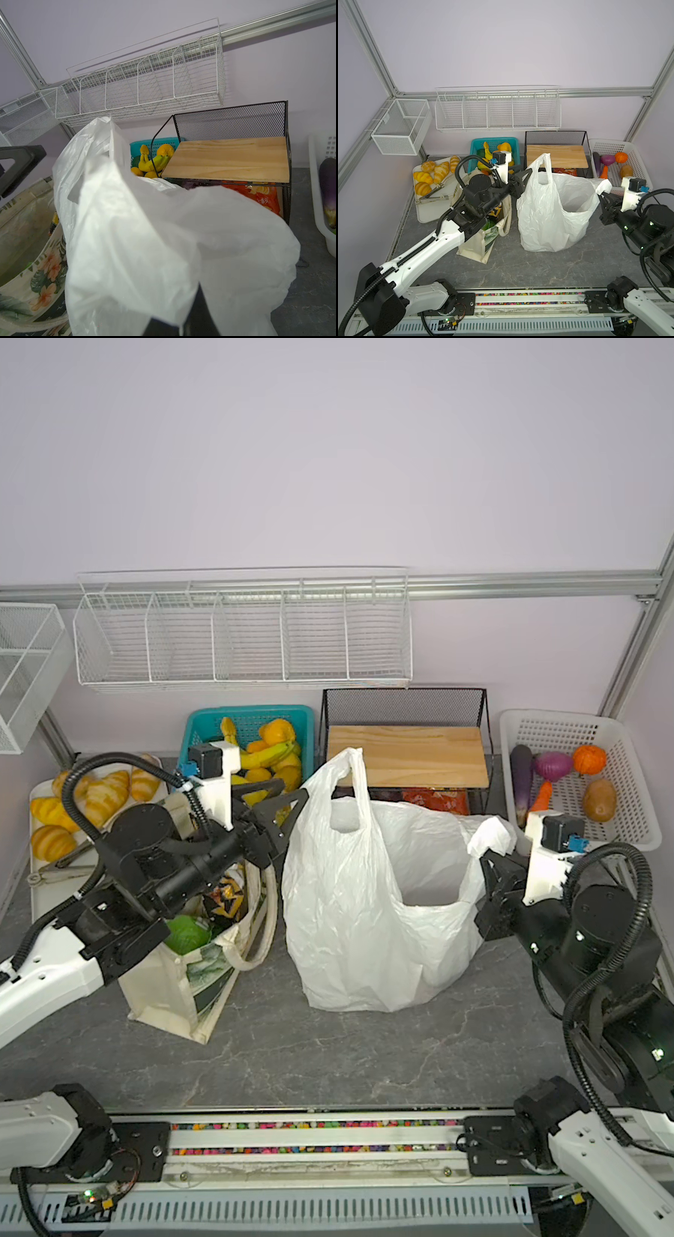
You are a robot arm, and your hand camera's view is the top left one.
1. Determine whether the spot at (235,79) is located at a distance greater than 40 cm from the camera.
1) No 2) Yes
2
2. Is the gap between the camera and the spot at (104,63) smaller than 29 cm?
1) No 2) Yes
1
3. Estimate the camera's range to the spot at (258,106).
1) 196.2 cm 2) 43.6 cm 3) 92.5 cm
2
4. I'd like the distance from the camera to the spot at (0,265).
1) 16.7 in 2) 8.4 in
1
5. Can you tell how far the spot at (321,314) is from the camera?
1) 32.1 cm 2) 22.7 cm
1
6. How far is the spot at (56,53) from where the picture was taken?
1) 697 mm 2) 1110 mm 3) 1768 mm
1
